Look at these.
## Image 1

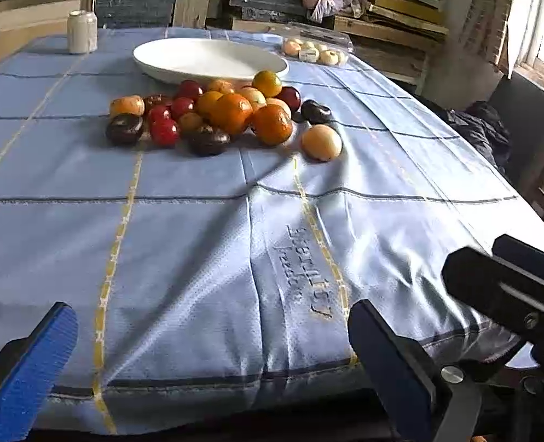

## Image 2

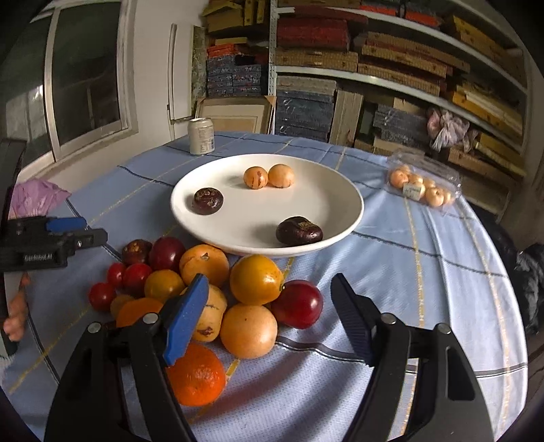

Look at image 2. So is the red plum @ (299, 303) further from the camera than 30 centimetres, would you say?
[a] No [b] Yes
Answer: a
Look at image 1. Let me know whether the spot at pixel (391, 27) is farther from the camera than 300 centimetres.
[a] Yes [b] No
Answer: b
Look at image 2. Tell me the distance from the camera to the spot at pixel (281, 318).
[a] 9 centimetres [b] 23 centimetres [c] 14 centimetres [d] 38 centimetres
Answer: c
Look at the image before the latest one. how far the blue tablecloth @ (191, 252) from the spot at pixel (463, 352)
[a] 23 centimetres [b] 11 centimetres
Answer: a
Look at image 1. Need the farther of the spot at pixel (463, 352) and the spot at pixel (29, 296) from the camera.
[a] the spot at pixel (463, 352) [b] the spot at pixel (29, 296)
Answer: a
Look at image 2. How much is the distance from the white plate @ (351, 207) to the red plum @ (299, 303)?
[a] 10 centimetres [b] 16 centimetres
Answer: b
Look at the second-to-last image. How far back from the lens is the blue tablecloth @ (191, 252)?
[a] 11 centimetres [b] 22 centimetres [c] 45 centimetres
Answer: b
